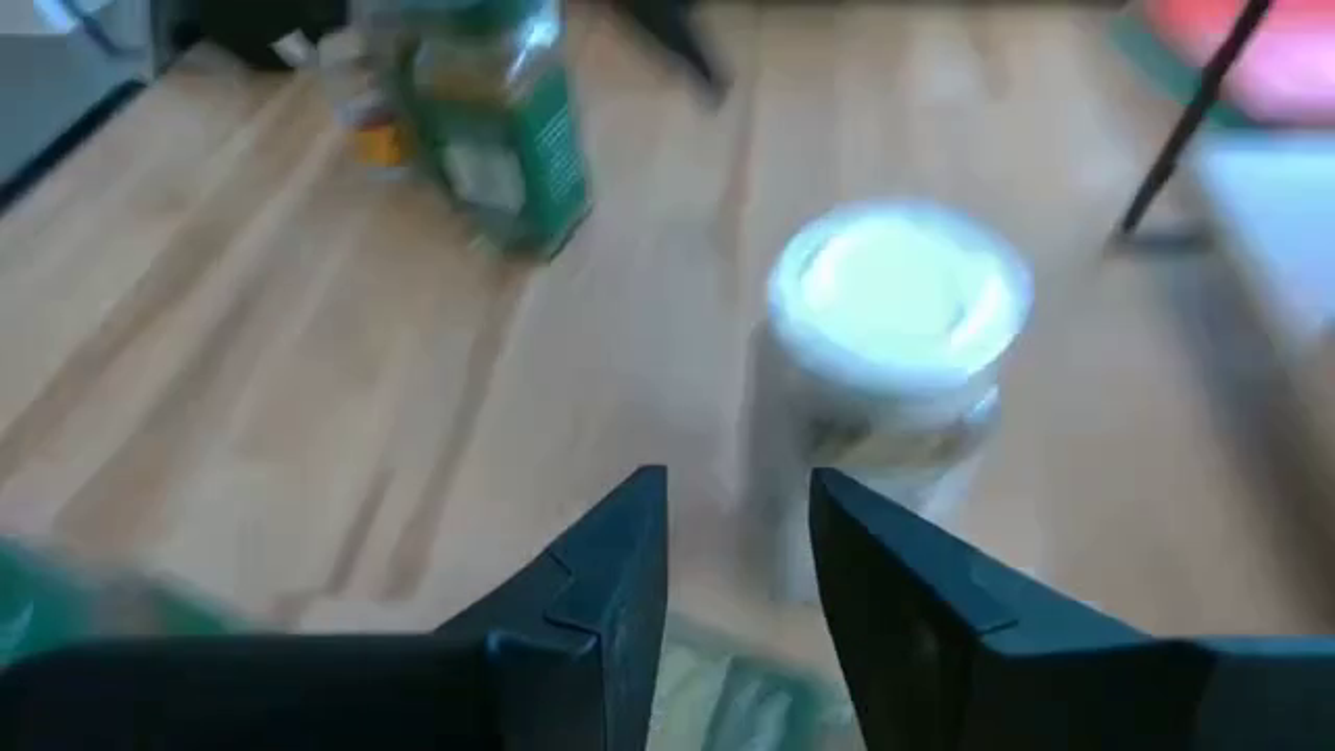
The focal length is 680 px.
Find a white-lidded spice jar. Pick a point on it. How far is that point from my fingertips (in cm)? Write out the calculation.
Where the fingertips would meet: pixel (745, 494), depth ≈ 10.9 cm
White-lidded spice jar: pixel (902, 288), depth ≈ 12.4 cm
Ahead = object depth - fingertip depth = 12.4 - 10.9 = 1.5 cm
Right of the fingertips ≈ 3.0 cm
Down from the fingertips ≈ -3.5 cm
Distance = √(ahead² + right² + down²) = √(1.5² + 3.0² + (-3.5)²) = 4.8 cm
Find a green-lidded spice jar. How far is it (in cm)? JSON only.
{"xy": [489, 105], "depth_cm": 23.1}
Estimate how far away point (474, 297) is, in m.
0.279
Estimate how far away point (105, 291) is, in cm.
29.3
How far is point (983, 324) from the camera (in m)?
0.118
